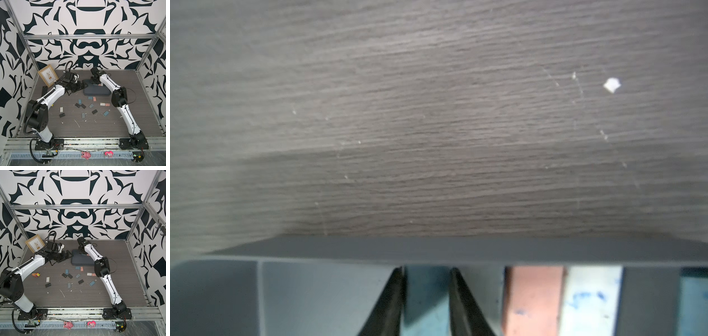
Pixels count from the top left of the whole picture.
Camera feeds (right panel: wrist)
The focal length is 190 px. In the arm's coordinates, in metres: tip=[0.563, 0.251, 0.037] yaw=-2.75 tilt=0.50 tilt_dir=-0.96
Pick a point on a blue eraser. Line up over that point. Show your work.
Blue eraser: pixel (425, 300)
Spot straight below the gripper: (433, 275)
Offset right in the picture ≈ -0.002 m
Offset up in the picture ≈ -0.004 m
Picture right, in the arm's axes = (cos(yaw), sin(yaw)) = (cos(-2.75), sin(-2.75)) = (-0.924, -0.382)
Picture up, in the arm's axes = (-sin(yaw), cos(yaw)) = (0.382, -0.924)
Move = offset right × picture right + offset up × picture up = -0.002 × (-0.924, -0.382) + (-0.004) × (0.382, -0.924) = (0.000, 0.004) m
Target = tip + move = (0.563, 0.251) + (0.000, 0.004) = (0.563, 0.255) m
Distance to move = √(0.000² + 0.004²) = 0.004 m
Already lined up (within 0.02 m)? 0.004 < 0.02, so yes
